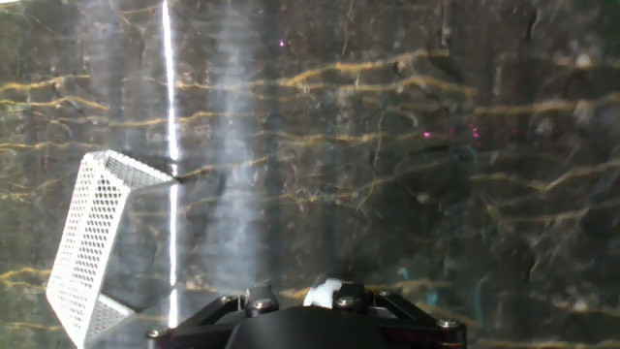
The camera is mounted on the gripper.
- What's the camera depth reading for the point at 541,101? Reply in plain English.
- Close to 26 cm.
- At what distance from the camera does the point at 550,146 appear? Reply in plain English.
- Looks like 26 cm.
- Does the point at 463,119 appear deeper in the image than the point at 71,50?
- nope
